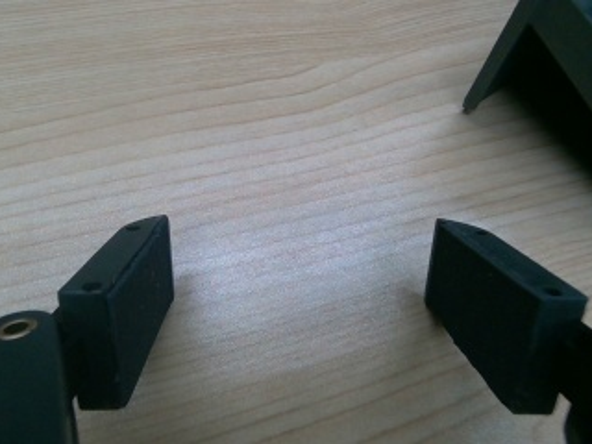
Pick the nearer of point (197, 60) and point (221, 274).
Point (221, 274).

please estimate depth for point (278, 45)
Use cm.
Looks like 15.8 cm.

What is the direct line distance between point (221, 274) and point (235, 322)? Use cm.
I'd say 1.4 cm.

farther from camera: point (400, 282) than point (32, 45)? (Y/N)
N

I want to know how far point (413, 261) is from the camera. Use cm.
Point (413, 261) sits about 11.9 cm away.

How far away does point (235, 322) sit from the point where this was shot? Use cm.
10.6 cm.

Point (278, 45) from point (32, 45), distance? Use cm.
It's about 9.7 cm.

